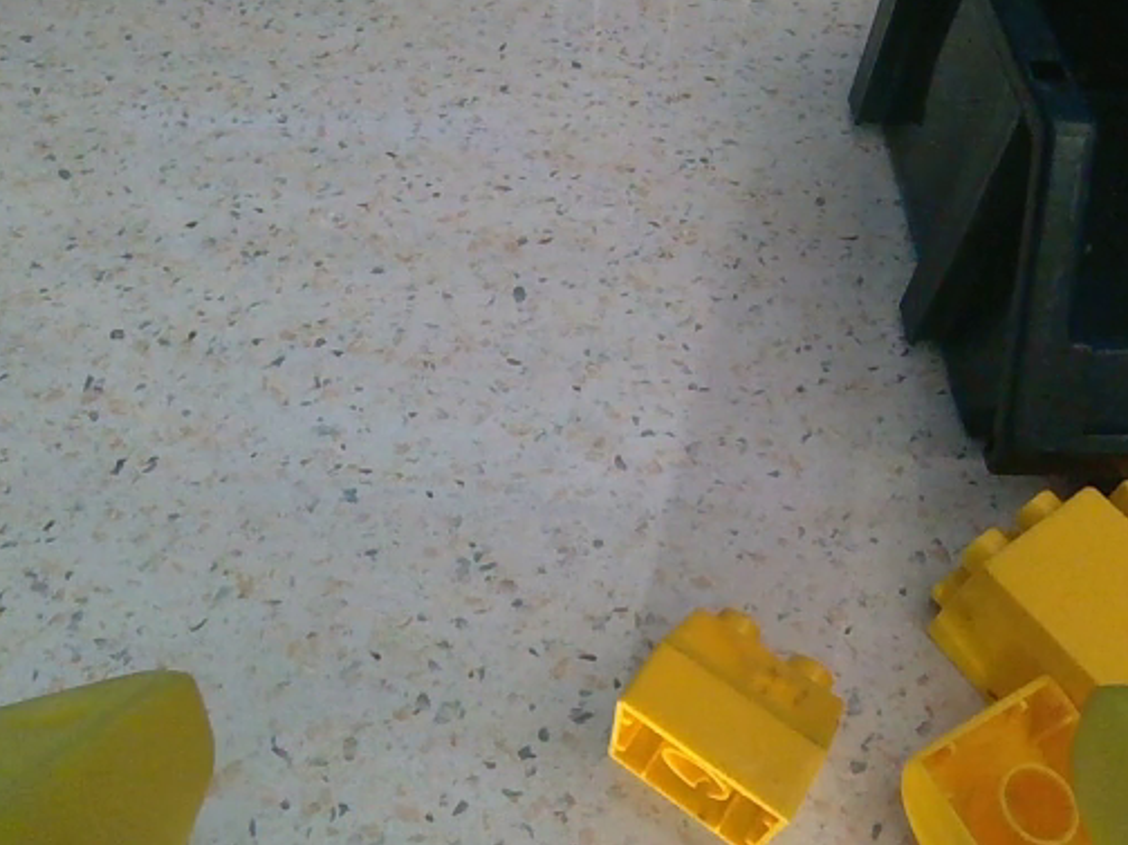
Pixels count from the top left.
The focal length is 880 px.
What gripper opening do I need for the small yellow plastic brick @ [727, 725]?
Approx. 3.1 centimetres
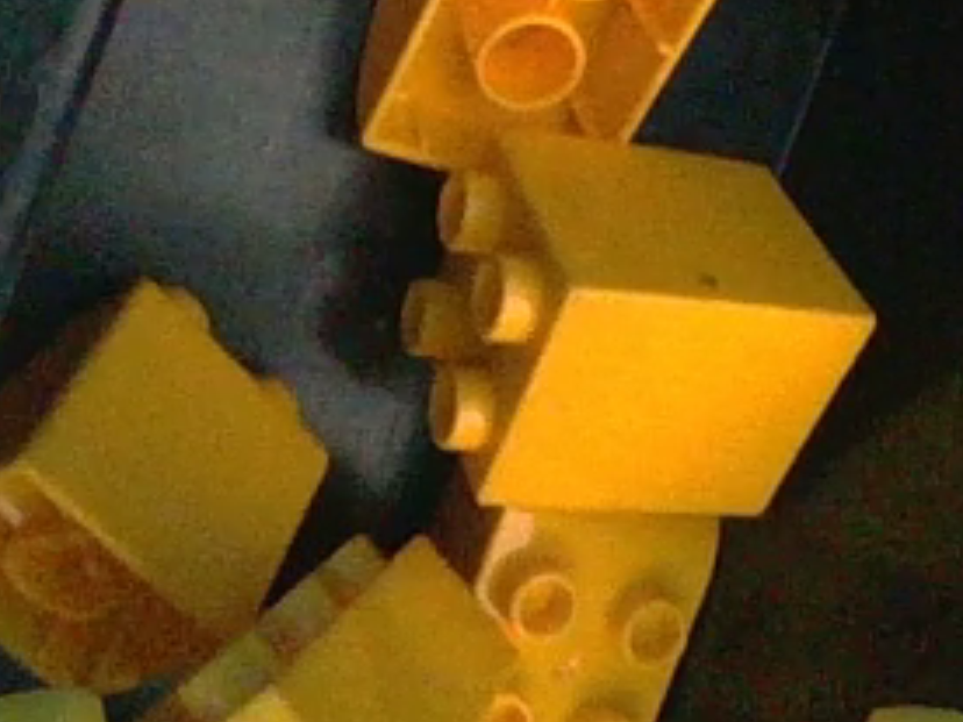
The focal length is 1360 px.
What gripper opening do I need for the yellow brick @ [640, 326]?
Approx. 5.1 centimetres
